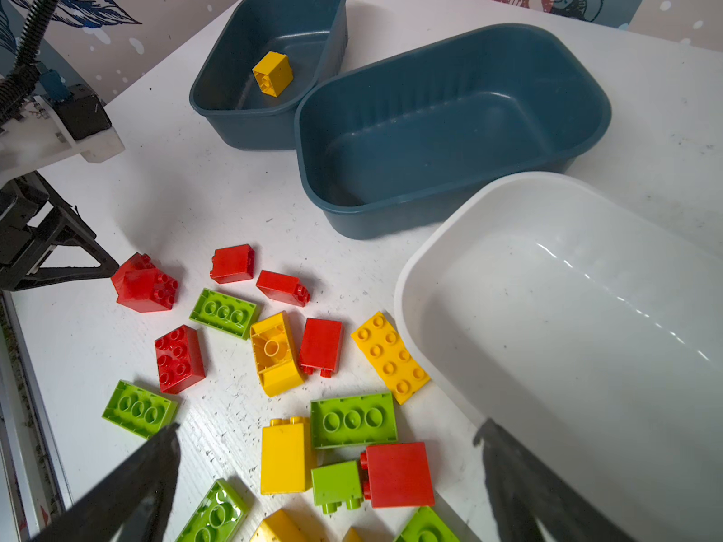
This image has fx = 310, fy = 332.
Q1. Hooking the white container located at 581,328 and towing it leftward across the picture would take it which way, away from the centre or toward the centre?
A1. Toward the centre

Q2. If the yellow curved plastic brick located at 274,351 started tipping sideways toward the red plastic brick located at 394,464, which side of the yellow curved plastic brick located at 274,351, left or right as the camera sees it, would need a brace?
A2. Right

